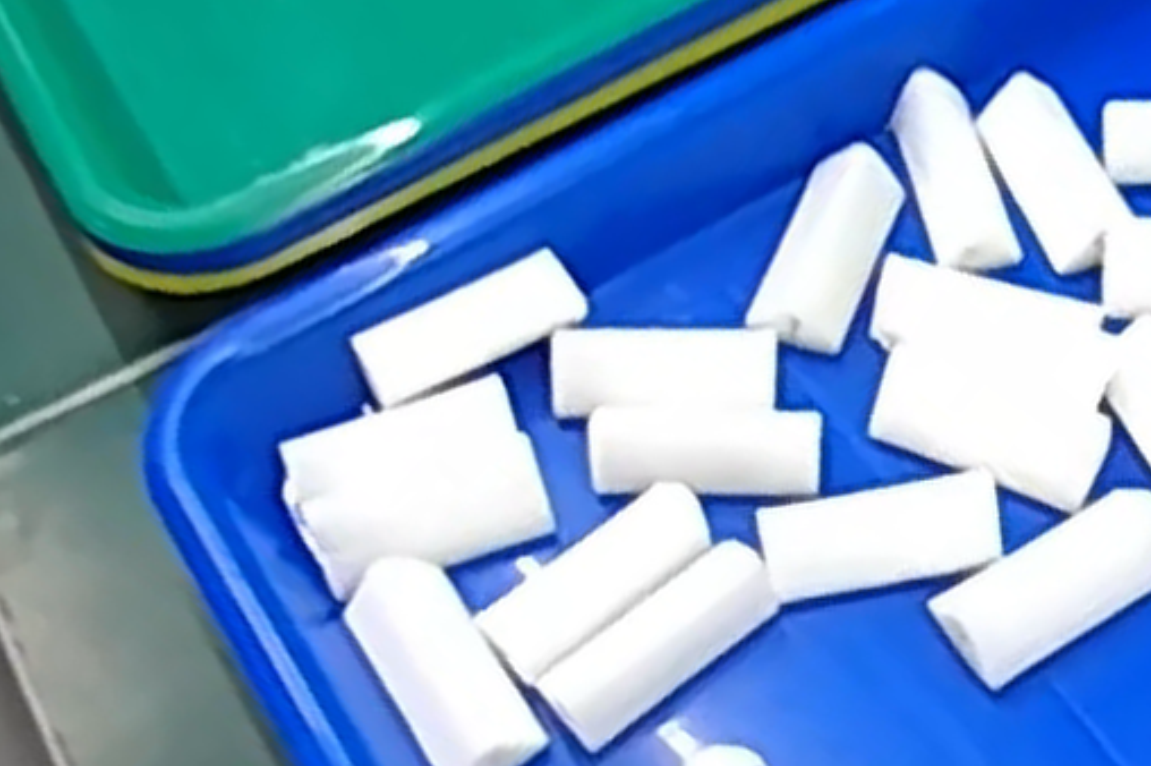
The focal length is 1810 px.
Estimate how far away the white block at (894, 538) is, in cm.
35.1
